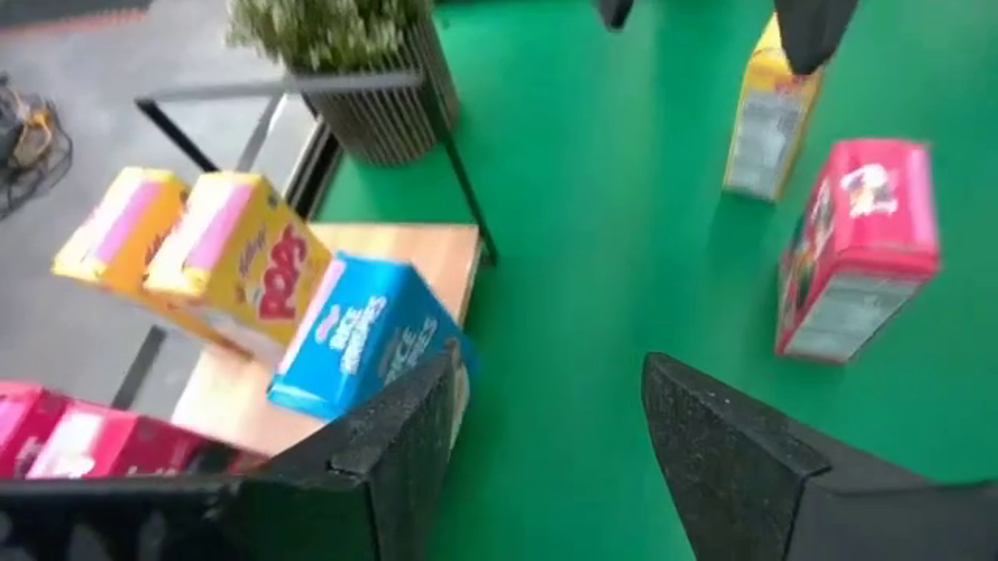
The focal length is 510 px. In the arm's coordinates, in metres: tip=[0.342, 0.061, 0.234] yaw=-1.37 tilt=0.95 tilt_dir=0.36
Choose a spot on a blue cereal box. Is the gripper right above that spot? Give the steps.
Blue cereal box: pixel (376, 321)
Spot straight below the gripper: (606, 529)
Offset right in the image ≈ -0.079 m
Offset up in the image ≈ 0.058 m
Image right, in the arm's axes = (cos(yaw), sin(yaw)) = (cos(-1.37), sin(-1.37)) = (0.199, -0.980)
Image up, in the arm's axes = (-sin(yaw), cos(yaw)) = (0.980, 0.199)
Move = offset right × image right + offset up × image up = -0.079 × (0.199, -0.980) + 0.058 × (0.980, 0.199) = (0.041, 0.089) m
Target = tip + move = (0.342, 0.061) + (0.041, 0.089) = (0.383, 0.150) m
Distance to move = √(0.041² + 0.089²) = 0.098 m
Lined up (within 0.02 m)? 0.098 ≥ 0.02, so no
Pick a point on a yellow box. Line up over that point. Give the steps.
Yellow box: pixel (777, 98)
Spot straight below the gripper: (606, 529)
Offset right in the image ≈ 0.134 m
Offset up in the image ≈ 0.224 m
Image right, in the arm's axes = (cos(yaw), sin(yaw)) = (cos(-1.37), sin(-1.37)) = (0.199, -0.980)
Image up, in the arm's axes = (-sin(yaw), cos(yaw)) = (0.980, 0.199)
Move = offset right × image right + offset up × image up = 0.134 × (0.199, -0.980) + 0.224 × (0.980, 0.199) = (0.246, -0.087) m
Target = tip + move = (0.342, 0.061) + (0.246, -0.087) = (0.588, -0.026) m
Distance to move = √(0.246² + (-0.087)²) = 0.261 m
Already lined up (within 0.02 m)? 0.261 ≥ 0.02, so no
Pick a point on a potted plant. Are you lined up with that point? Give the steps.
Potted plant: pixel (340, 38)
Spot straight below the gripper: (606, 529)
Offset right in the image ≈ -0.146 m
Offset up in the image ≈ 0.301 m
Image right, in the arm's axes = (cos(yaw), sin(yaw)) = (cos(-1.37), sin(-1.37)) = (0.199, -0.980)
Image up, in the arm's axes = (-sin(yaw), cos(yaw)) = (0.980, 0.199)
Move = offset right × image right + offset up × image up = -0.146 × (0.199, -0.980) + 0.301 × (0.980, 0.199) = (0.266, 0.203) m
Target = tip + move = (0.342, 0.061) + (0.266, 0.203) = (0.608, 0.264) m
Distance to move = √(0.266² + 0.203²) = 0.335 m
Lined up (within 0.02 m)? 0.335 ≥ 0.02, so no
